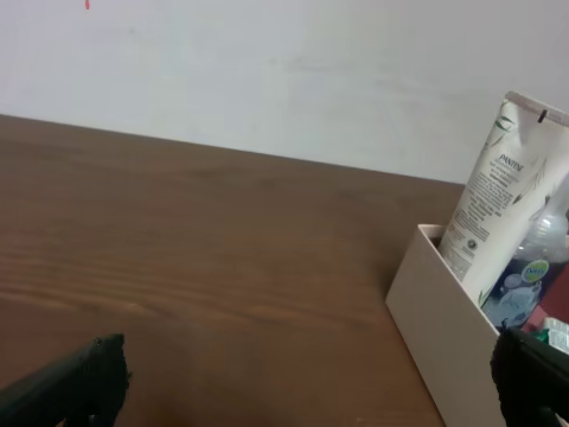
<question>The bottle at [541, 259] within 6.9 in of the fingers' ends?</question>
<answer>no</answer>
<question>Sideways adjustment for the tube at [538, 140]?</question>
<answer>15.2 cm to the right</answer>
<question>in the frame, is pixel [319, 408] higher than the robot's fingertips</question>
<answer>no</answer>
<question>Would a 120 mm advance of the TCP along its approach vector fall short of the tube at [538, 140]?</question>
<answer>yes</answer>
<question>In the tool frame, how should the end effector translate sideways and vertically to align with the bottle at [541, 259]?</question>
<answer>19.5 cm to the right, then 9.8 cm down</answer>
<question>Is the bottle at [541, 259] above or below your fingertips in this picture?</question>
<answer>above</answer>
